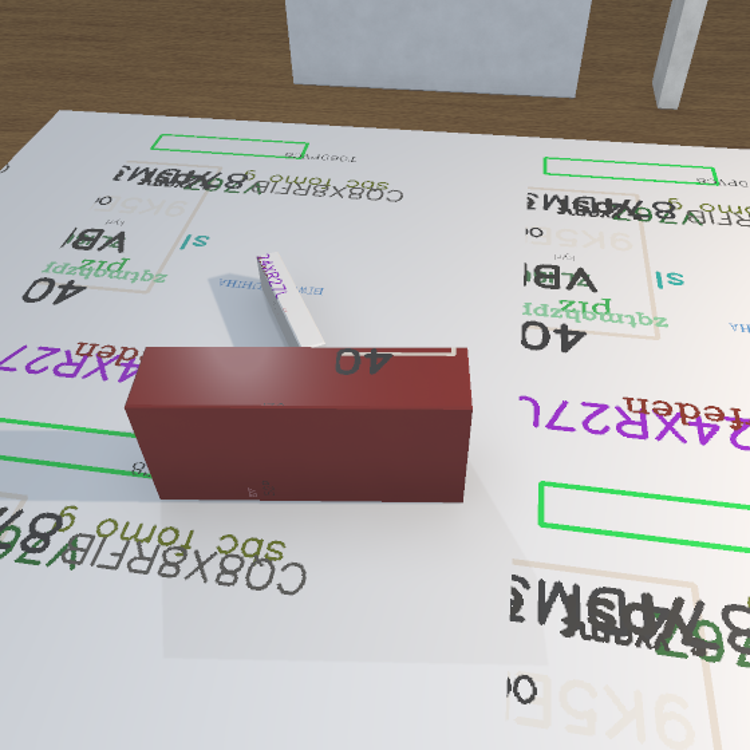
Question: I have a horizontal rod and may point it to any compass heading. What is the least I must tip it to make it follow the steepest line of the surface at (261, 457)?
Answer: About 90°.

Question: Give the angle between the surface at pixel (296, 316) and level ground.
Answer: About 1°.

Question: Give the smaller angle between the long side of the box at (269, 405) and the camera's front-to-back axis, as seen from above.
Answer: About 87°.

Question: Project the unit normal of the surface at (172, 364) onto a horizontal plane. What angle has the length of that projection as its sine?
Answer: About 0°.

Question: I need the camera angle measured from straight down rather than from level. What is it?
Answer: About 45°.

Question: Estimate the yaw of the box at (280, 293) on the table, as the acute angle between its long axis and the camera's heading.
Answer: About 20°.

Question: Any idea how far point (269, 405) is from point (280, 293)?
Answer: About 5 inches.

